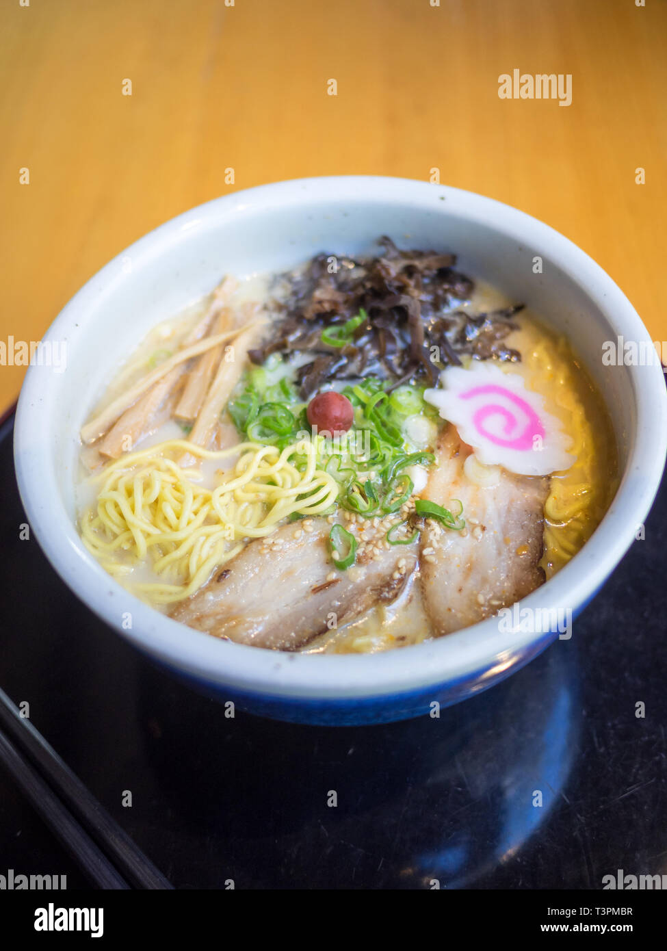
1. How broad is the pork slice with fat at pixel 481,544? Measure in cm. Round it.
4 centimeters
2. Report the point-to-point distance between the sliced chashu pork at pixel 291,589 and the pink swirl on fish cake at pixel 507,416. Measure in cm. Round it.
9 centimeters
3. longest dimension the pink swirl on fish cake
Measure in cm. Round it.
3 centimeters
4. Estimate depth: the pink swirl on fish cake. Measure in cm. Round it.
38 centimeters
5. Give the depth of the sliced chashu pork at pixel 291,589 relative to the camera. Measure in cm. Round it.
35 centimeters
